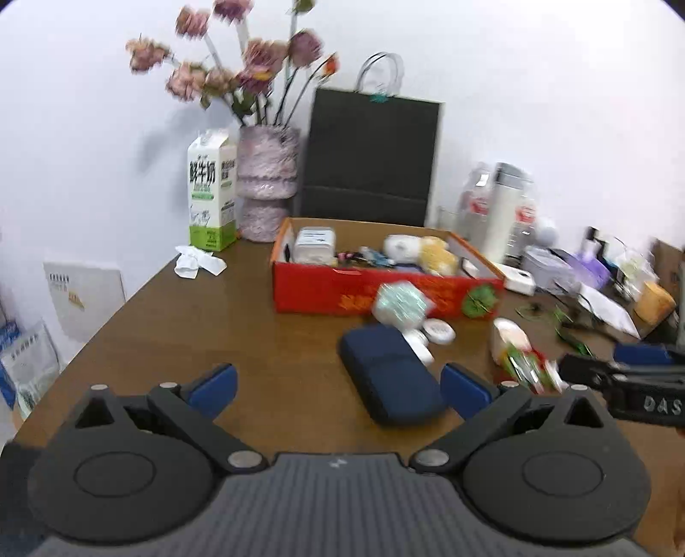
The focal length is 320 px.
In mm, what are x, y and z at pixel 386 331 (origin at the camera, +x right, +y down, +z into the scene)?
(50, 48, 347)

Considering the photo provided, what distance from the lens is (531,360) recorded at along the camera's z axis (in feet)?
0.977

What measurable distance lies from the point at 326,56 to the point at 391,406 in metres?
0.683

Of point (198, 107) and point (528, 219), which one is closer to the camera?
point (198, 107)

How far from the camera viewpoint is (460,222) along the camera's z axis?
27.22 inches

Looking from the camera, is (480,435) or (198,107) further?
(198,107)

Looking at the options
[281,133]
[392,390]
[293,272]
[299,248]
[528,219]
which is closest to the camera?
[392,390]

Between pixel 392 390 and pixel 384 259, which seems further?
pixel 384 259

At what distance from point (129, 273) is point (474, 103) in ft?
3.388

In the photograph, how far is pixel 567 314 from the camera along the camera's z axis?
19.17 inches

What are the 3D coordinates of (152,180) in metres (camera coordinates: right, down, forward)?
(-0.483, -0.275, 0.689)

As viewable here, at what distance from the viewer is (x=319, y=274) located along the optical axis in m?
0.384

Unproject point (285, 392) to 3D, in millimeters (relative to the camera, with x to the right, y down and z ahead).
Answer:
(-52, 98, 288)

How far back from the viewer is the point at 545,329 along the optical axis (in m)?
0.433

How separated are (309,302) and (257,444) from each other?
206 millimetres

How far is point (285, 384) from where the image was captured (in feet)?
0.973

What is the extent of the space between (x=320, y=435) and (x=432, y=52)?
750mm

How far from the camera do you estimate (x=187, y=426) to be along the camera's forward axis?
68 millimetres

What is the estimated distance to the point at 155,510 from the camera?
3.9 cm

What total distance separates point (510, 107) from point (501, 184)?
0.248 m

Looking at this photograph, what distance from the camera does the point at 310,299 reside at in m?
0.401

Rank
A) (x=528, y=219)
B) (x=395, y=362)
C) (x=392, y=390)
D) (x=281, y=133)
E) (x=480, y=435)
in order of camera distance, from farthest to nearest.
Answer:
(x=528, y=219) > (x=281, y=133) > (x=395, y=362) > (x=392, y=390) > (x=480, y=435)

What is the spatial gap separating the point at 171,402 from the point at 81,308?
116.0 cm
